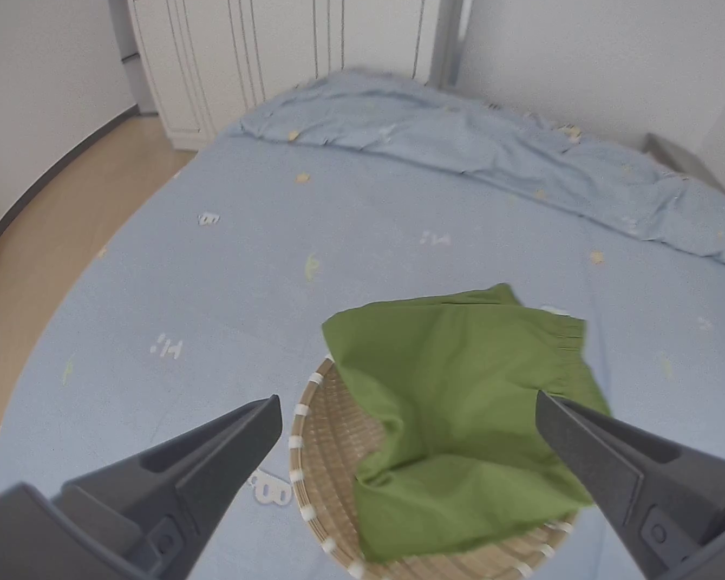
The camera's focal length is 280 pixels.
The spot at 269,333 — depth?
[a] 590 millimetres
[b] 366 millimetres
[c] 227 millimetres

[b]

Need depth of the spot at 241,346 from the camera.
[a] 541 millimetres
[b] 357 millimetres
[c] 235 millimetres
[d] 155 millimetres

[b]

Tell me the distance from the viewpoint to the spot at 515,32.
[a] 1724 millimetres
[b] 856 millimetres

[b]

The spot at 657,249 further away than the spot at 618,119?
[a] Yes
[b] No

[b]

